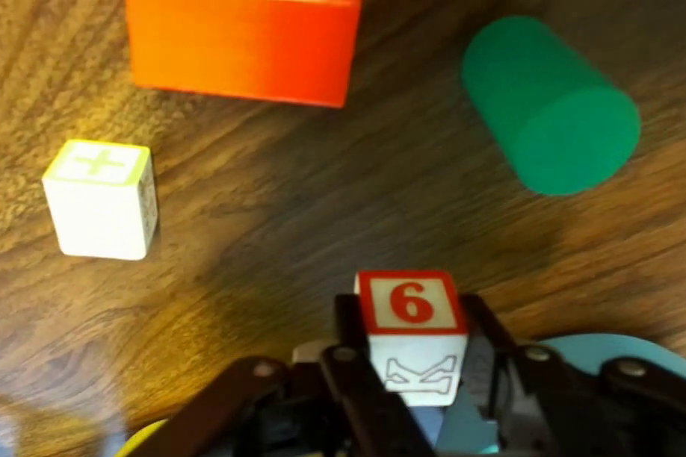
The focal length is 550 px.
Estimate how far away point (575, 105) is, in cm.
12.5
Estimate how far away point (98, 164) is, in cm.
18.4
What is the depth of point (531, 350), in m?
0.128
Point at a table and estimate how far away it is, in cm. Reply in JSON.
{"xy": [11, 298], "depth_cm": 24.8}
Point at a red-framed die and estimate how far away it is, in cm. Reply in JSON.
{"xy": [414, 335], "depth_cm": 15.2}
